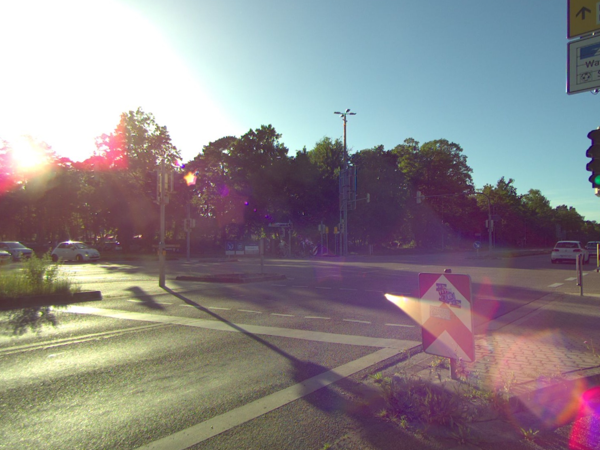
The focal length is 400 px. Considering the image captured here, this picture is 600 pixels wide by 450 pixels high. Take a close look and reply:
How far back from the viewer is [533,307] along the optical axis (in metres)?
8.29

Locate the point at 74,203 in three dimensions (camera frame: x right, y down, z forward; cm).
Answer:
(-3945, -355, 6842)

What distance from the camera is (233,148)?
61183 mm

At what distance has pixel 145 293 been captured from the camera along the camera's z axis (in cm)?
929

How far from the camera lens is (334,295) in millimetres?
9298

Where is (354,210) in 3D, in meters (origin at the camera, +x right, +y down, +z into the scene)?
(7.98, -2.11, 58.39)

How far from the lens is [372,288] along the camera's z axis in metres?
10.7

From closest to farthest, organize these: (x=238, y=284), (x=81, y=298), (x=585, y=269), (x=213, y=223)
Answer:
(x=81, y=298) < (x=238, y=284) < (x=585, y=269) < (x=213, y=223)

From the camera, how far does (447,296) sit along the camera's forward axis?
9.46 m

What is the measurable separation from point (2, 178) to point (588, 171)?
282ft

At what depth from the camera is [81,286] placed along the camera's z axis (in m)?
10.3

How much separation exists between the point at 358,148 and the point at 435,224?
61.0ft

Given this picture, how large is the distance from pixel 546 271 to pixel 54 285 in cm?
1739

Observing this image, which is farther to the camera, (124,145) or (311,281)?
(124,145)

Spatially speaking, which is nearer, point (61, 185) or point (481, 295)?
point (481, 295)

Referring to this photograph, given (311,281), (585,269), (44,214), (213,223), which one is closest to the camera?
(311,281)

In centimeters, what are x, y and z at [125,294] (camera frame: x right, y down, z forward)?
(-410, 156, 923)

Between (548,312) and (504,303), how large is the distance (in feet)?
3.47

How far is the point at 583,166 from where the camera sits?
812 centimetres

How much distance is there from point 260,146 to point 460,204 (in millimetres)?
43321

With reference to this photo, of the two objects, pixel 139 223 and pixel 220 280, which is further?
pixel 139 223

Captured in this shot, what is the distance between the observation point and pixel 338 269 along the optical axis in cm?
1650

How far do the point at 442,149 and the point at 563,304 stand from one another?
7728cm
